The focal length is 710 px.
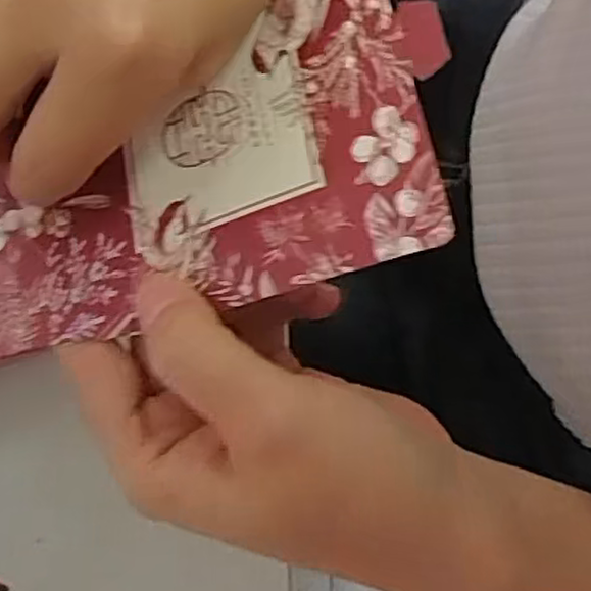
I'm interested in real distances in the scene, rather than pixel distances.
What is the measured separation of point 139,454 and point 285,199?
7.0cm

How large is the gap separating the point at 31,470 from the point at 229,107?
0.158 m

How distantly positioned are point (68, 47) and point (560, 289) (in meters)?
0.291

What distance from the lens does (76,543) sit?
0.259 metres

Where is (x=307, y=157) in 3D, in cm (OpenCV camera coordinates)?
(0.3, -3.4, 17.2)

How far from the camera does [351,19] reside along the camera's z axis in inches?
6.77

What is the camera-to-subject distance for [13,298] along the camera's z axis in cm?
18.6

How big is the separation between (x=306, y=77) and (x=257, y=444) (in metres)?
0.089

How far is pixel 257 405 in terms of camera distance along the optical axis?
16.3 cm

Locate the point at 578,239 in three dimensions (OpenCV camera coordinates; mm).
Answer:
(134, -28, 347)

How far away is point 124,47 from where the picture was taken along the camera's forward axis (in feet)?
0.439

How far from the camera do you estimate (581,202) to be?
0.342 meters

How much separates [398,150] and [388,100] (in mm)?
13

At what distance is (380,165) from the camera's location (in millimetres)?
163

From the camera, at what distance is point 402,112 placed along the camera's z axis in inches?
6.42

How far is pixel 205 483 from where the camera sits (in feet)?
0.565

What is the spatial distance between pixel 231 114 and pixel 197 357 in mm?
66

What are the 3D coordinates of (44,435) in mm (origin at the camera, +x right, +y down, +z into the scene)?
(-92, 50, 265)
